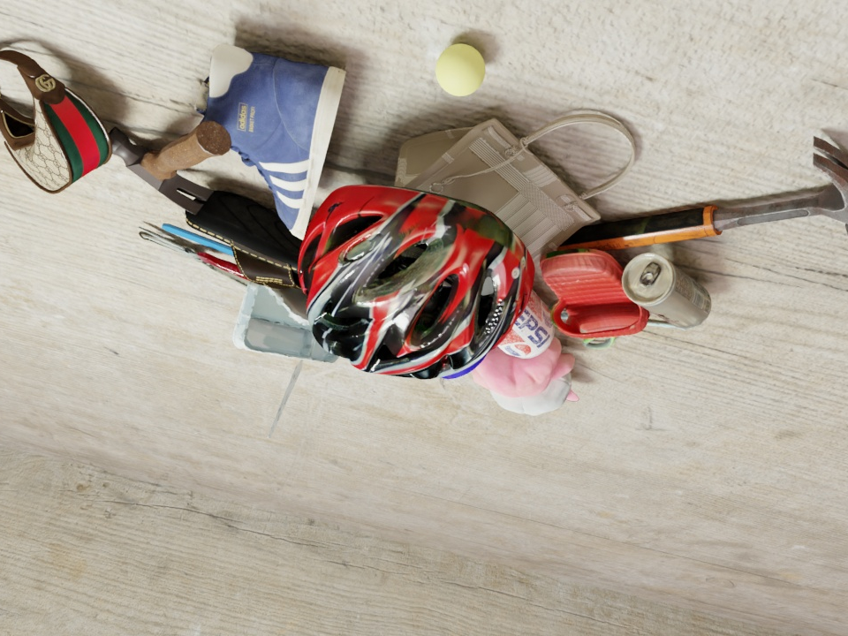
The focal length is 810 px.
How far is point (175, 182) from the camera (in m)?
0.744
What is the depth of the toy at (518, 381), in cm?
112.2
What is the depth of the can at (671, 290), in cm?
85.1
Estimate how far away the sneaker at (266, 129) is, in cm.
75.9
